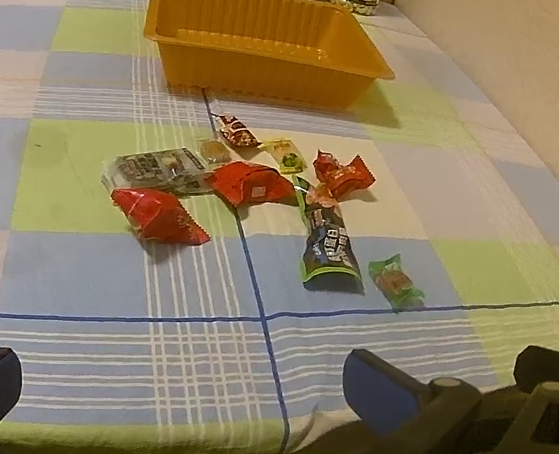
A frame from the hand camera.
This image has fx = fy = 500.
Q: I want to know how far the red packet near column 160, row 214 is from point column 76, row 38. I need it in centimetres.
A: Around 35.4 cm.
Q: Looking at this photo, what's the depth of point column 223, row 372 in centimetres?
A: The depth is 29.3 cm.
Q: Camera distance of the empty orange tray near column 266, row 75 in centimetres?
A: That's 50.7 cm.
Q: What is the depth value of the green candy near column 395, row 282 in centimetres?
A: That's 36.6 cm.
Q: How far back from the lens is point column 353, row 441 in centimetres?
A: I'd estimate 30.2 cm.
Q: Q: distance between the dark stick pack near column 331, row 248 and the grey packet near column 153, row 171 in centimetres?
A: 14.8 cm
